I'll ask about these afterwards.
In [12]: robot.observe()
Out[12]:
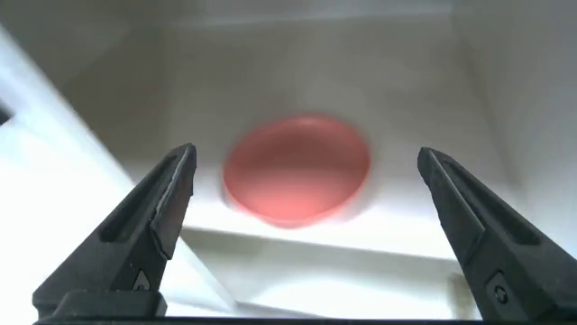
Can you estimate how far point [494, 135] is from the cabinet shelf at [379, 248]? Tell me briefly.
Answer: I get 20.2 cm.
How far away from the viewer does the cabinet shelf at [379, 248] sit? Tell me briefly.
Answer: 30.7 cm, roughly.
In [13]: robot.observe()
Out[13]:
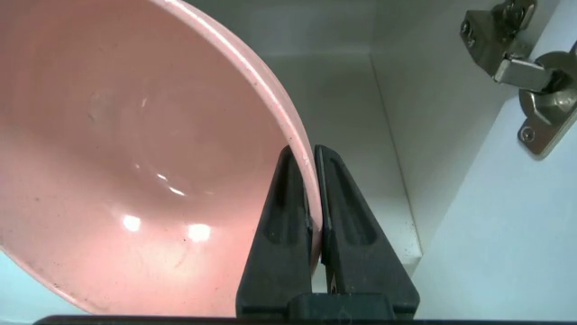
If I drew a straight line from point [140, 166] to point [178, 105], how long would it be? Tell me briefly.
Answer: They're about 4.2 cm apart.
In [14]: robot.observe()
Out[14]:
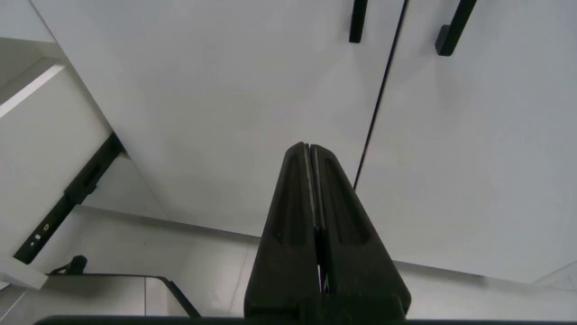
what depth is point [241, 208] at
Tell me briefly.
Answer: That's 63.4 cm.
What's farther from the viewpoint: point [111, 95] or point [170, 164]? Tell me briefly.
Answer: Point [170, 164] is deeper.
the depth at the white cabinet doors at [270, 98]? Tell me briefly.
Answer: Close to 38.7 cm.
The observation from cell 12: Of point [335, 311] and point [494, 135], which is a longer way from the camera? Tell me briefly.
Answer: It's point [335, 311].
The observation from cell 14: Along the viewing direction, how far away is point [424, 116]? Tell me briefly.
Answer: 37.8 cm or so.
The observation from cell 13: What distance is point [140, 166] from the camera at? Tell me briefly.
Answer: It's roughly 15.6 cm from the lens.
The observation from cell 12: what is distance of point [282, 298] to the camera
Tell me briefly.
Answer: Approximately 55.2 cm.
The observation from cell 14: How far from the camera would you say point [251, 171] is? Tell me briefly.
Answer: Roughly 52.0 cm.
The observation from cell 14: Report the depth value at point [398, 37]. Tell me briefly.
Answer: Roughly 30.6 cm from the viewpoint.
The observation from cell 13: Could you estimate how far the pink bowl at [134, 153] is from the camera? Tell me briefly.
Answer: 15.4 cm from the camera.
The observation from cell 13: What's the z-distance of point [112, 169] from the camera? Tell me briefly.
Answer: Approximately 15.3 cm.
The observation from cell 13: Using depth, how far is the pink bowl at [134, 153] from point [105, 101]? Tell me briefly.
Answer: I get 2.9 cm.
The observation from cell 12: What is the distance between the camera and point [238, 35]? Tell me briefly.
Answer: Its depth is about 64.9 cm.
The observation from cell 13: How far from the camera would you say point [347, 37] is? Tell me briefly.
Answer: 63.2 cm or so.
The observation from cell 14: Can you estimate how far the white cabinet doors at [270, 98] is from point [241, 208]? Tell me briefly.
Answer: Approximately 31.5 cm.
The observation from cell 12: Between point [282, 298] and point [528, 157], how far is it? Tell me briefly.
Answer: Looks like 44.3 cm.
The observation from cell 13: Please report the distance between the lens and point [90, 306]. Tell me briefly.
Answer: I'd say 13.7 cm.
